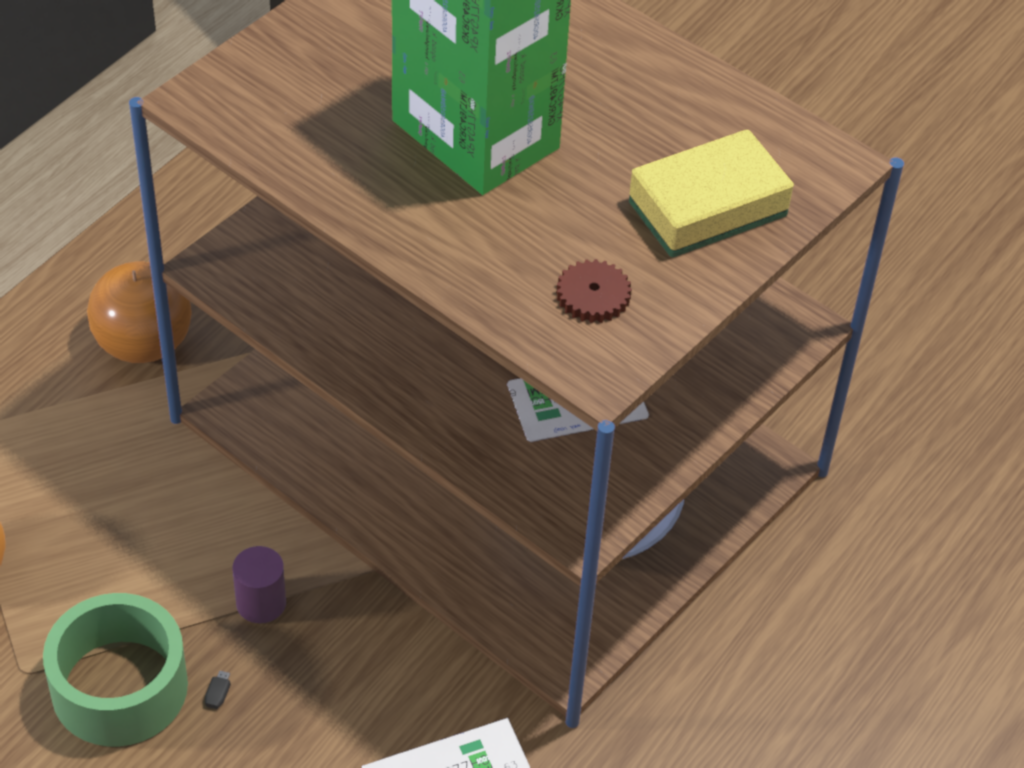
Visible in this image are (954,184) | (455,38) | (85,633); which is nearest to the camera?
(455,38)

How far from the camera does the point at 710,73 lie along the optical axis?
1482 mm

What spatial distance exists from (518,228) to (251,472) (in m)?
0.381

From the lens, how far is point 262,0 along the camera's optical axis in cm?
324.2

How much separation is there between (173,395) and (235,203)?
24.3cm

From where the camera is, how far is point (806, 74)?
6.496ft

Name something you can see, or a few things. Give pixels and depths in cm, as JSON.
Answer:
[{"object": "cylinder", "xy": [259, 584], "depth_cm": 155.2}]

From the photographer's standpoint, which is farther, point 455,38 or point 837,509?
point 837,509

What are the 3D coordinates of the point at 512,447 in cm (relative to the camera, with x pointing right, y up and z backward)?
(0.0, -4.3, -147.8)

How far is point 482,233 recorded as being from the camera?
138.0 cm

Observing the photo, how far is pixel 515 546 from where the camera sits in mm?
1624

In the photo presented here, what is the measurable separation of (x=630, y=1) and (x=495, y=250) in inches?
28.57

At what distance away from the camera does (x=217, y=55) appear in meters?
1.475

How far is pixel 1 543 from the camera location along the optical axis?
1.571 meters

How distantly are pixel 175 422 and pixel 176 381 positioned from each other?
47 mm

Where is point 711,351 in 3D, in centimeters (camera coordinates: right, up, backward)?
(13.9, 2.3, -153.8)

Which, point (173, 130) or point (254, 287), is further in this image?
point (254, 287)

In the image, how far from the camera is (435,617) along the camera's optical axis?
159.6 cm
